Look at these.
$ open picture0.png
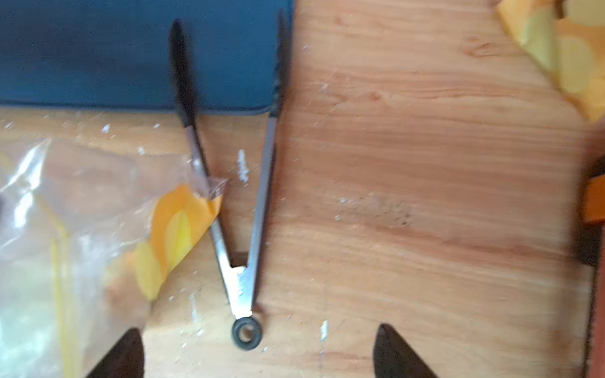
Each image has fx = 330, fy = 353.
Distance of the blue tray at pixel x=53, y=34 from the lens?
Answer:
30.7 cm
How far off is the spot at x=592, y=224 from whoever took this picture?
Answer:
28.0 cm
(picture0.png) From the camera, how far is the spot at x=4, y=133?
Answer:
29.1 cm
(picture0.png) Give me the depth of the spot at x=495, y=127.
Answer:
30.9 cm
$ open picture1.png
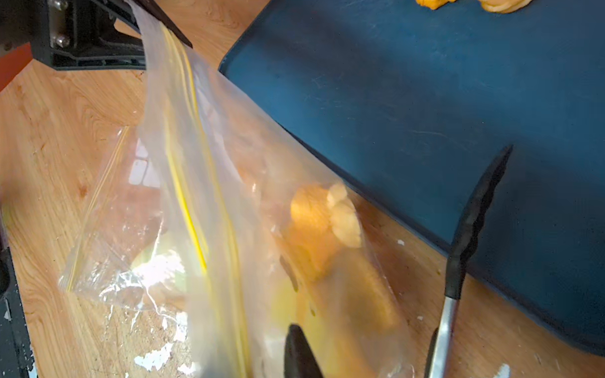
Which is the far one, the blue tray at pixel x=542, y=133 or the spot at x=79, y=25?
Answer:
the blue tray at pixel x=542, y=133
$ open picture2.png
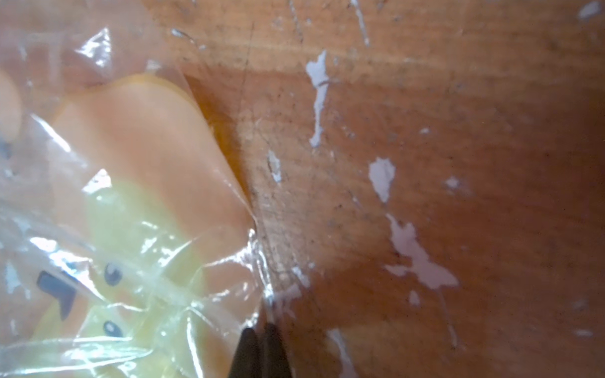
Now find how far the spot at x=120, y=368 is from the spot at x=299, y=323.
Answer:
6.7 cm
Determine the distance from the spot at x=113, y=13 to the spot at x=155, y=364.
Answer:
10.5 cm
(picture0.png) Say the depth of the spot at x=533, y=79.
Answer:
31.9 cm
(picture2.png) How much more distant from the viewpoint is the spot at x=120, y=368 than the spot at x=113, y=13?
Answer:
2.3 cm
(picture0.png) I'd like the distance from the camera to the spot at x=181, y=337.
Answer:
26.9 cm
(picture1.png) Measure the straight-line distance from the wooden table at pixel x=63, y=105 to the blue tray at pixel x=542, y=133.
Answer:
56.2 cm
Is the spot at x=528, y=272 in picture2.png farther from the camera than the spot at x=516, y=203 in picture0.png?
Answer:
no
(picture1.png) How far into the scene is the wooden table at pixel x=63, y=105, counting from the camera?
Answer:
44.7 cm
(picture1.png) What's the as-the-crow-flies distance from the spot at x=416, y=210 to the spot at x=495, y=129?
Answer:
8.1 cm
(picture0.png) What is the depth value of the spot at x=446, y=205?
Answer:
29.5 cm
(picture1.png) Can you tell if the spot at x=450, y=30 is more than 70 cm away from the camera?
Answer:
no
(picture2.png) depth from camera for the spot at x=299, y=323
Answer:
9.9 cm
